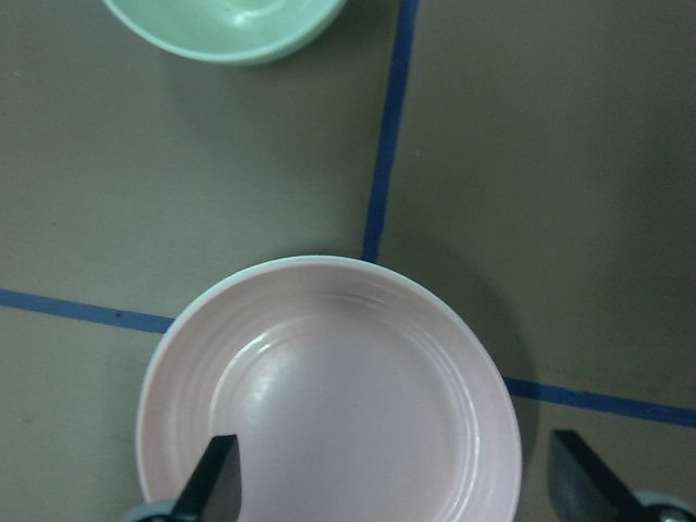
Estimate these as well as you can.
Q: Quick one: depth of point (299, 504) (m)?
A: 0.295m.
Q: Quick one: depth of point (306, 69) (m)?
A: 0.273m.
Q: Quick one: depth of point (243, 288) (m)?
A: 0.268m.
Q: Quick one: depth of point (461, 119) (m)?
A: 0.272m.
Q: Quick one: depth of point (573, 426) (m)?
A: 0.287m.
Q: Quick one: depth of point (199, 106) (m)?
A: 0.280m.
